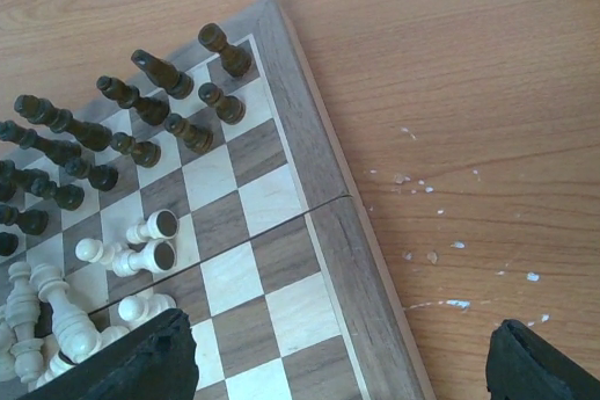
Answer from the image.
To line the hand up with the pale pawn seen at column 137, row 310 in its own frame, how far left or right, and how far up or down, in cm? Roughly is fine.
10 cm left, 9 cm down
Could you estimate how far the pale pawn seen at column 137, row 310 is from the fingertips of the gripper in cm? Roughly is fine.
16 cm
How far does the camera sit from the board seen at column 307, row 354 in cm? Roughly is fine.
20 cm
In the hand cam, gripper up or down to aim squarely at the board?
down
